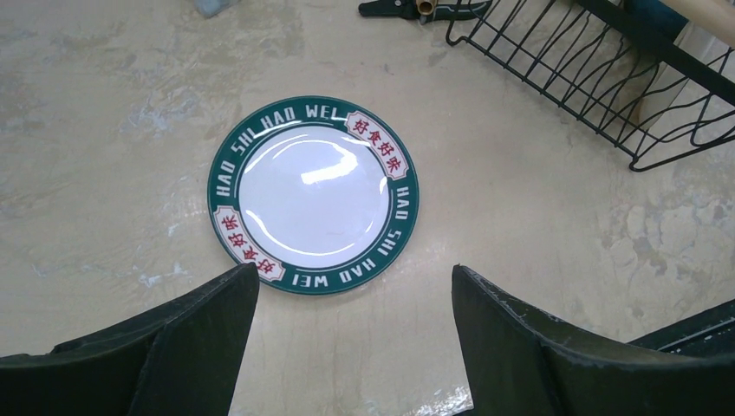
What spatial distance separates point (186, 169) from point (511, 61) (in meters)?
0.401

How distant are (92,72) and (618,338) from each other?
61.6 cm

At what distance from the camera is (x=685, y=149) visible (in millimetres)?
476

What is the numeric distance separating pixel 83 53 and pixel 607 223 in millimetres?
600

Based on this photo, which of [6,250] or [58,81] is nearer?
[6,250]

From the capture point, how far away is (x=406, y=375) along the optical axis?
13.76 inches

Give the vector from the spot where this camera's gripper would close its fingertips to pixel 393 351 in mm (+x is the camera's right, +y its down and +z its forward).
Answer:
(28, 110, 205)

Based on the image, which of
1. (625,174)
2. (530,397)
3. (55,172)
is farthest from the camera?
(625,174)

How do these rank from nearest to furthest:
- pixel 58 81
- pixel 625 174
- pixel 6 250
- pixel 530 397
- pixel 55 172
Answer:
pixel 530 397 < pixel 6 250 < pixel 55 172 < pixel 58 81 < pixel 625 174

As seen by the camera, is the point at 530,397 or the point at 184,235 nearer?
the point at 530,397

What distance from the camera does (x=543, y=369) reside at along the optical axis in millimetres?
69

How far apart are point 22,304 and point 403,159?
14.28 inches

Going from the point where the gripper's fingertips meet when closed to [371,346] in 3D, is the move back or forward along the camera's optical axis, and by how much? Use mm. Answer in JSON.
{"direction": "forward", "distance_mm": 203}

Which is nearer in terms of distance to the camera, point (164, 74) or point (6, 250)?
point (6, 250)

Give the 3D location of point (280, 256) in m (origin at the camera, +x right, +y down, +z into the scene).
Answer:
(-0.086, 0.043, 0.351)

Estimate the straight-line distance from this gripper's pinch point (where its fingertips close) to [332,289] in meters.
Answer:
0.197

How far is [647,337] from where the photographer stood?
0.398 metres

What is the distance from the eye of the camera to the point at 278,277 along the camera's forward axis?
13.21 inches

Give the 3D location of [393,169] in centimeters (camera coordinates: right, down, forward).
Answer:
(2.3, -4.2, 38.8)

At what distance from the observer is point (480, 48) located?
44.8 cm

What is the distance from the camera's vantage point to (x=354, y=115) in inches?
15.40

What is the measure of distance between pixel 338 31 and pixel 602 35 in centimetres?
34.6

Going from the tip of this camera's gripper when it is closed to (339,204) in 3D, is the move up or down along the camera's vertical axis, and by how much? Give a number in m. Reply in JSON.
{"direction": "up", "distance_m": 0.030}

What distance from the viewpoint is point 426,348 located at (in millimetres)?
359

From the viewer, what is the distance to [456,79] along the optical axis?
0.449 meters

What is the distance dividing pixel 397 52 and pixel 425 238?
0.227m

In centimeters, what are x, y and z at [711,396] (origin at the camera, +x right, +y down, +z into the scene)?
(3.6, 2.0, 3.9)
